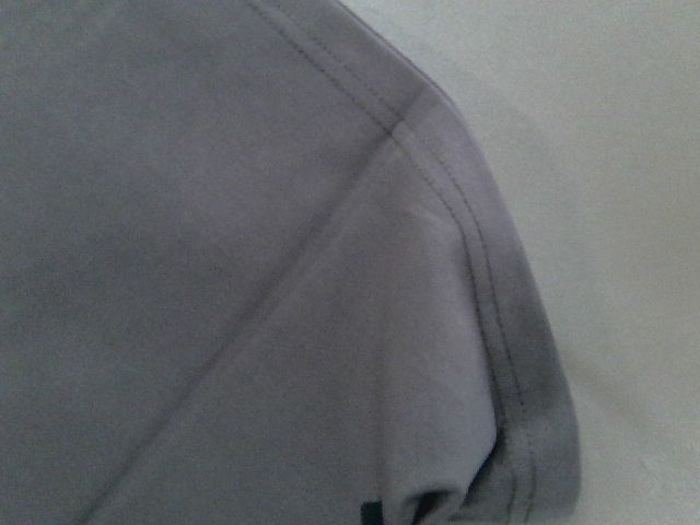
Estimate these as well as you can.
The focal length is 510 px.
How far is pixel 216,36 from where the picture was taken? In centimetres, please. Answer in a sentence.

Looking through the camera, pixel 216,36 is about 18 cm away.

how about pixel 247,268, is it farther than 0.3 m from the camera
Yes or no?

no

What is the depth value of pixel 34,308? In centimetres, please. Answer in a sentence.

Seen from the camera, pixel 34,308 lies at a depth of 17 cm.

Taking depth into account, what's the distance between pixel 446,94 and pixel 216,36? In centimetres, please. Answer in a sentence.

The distance from pixel 446,94 to pixel 216,36 is 8 cm.

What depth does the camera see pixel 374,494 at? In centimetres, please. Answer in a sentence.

The z-distance from the camera to pixel 374,494 is 15 cm.

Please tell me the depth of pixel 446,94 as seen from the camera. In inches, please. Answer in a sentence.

The estimated depth of pixel 446,94 from the camera is 7 in.

